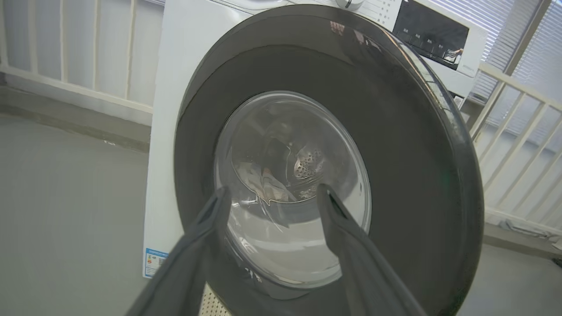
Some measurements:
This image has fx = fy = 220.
Seen from the camera, of the spot at <163, 115> and the spot at <516, 153> the further one is the spot at <516, 153>.
Relative to the camera, the spot at <121, 41> sits at a depth of 89 centimeters.
distance from the spot at <516, 153> to the spot at <163, 115> is roughly 195 centimeters
